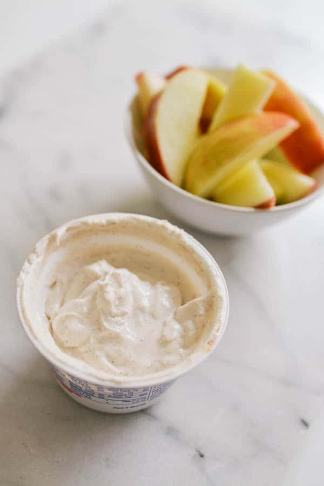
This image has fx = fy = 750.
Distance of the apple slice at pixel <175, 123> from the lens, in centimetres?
Approximately 41.3 centimetres.

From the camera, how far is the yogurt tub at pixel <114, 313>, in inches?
Approximately 13.2 inches.

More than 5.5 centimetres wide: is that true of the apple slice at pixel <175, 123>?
No.

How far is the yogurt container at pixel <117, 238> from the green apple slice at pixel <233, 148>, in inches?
Approximately 3.2 inches.

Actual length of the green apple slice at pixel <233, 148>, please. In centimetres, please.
Approximately 6.4 centimetres.

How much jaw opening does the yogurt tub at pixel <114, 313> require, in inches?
Approximately 3.8 inches.

